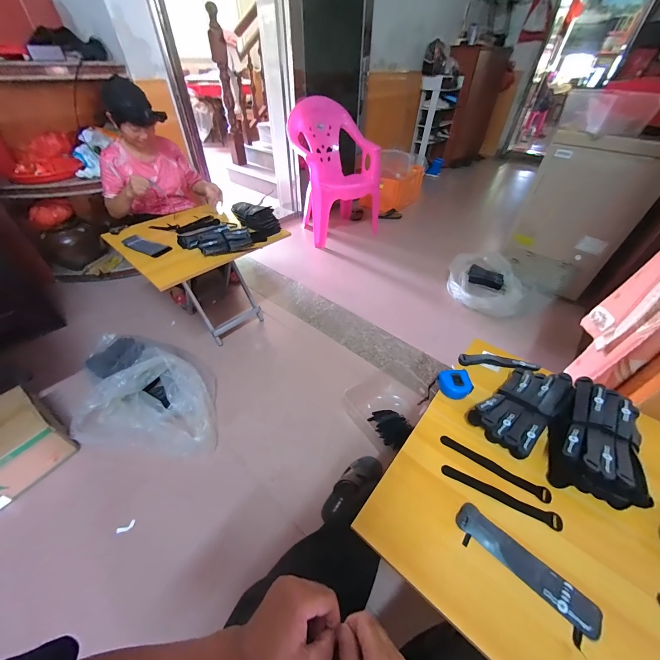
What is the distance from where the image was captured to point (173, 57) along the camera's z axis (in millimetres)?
1512

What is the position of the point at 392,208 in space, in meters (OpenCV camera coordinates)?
(0.588, -1.144, 2.642)

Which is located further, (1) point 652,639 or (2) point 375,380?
(2) point 375,380

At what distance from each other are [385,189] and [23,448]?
2822 mm

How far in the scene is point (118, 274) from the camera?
1.887 meters

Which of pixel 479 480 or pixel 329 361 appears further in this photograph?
pixel 329 361

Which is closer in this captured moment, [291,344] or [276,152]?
[291,344]

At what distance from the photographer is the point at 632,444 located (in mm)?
506

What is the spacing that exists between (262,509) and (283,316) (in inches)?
37.10

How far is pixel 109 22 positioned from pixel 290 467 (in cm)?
211.6

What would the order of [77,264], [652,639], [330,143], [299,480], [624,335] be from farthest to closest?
[330,143] > [77,264] > [299,480] > [624,335] > [652,639]

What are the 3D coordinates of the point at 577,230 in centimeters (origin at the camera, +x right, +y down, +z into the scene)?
(133.8, -54.1, 151.5)

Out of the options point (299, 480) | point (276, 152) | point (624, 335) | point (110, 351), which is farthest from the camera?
point (276, 152)

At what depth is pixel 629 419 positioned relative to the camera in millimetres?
533

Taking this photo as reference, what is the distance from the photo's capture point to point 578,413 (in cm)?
54.7

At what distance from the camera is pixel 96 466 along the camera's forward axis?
102.1cm

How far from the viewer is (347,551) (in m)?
0.565

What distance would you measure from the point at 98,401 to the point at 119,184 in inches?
40.31

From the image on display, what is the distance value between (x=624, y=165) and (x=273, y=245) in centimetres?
211.8

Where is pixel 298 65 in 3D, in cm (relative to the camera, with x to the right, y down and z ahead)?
(-22.4, -185.0, 195.9)

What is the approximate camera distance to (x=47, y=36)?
1432 millimetres

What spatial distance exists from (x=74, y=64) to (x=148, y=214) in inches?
25.08

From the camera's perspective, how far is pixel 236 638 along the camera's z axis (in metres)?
0.318
